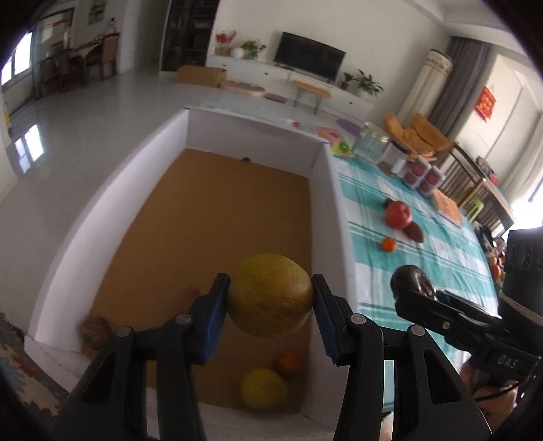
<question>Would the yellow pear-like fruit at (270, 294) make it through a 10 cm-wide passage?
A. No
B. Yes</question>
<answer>B</answer>
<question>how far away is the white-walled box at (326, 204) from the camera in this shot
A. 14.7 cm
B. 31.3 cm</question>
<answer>B</answer>
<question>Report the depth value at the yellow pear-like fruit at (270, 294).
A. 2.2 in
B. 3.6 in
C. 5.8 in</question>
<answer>B</answer>
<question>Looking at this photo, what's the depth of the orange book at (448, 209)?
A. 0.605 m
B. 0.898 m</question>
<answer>A</answer>
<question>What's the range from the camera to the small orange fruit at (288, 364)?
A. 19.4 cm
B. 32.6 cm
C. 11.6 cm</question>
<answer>A</answer>
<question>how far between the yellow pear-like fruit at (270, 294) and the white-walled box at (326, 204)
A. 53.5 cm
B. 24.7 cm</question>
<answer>B</answer>
